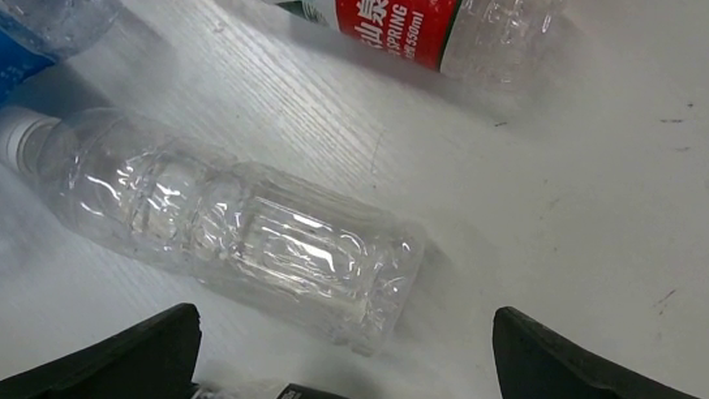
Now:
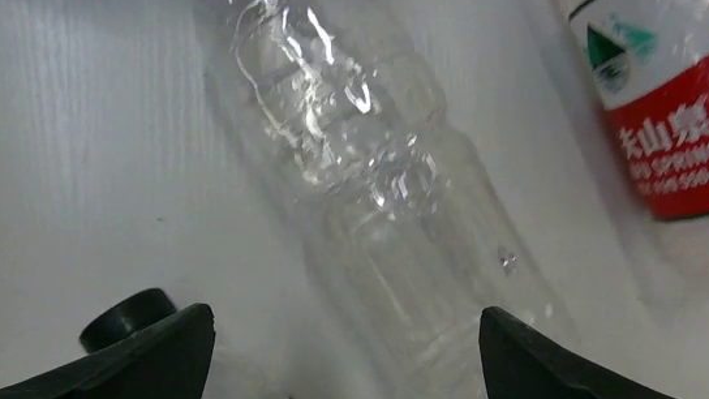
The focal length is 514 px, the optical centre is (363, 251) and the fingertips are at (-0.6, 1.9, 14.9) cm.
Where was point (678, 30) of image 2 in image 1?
out of view
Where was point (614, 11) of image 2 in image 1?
out of view
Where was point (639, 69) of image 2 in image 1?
[317, 4]
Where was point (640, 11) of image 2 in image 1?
out of view
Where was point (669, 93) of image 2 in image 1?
[343, 2]
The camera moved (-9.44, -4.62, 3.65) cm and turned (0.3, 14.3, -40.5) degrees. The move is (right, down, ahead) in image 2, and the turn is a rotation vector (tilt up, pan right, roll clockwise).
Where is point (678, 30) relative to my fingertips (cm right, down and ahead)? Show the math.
Match in image 1: out of view, so can't triangulate
Estimated depth: about 16.9 cm
Right of the camera: about 10.5 cm
Down from the camera: about -7.4 cm
Offset = (right, down, depth) - fingertips = (10.5, -7.4, 16.9) - (-0.6, 1.9, 14.9) = (11.1, -9.3, 2.0) cm
Between the fingers? no
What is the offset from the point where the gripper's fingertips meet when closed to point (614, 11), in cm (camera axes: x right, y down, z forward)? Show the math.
Match in image 1: out of view, so can't triangulate
Estimated depth: about 17.8 cm
Right of the camera: about 8.8 cm
Down from the camera: about -8.5 cm
Offset = (right, down, depth) - fingertips = (8.8, -8.5, 17.8) - (-0.6, 1.9, 14.9) = (9.4, -10.4, 2.9) cm
Between the fingers? no
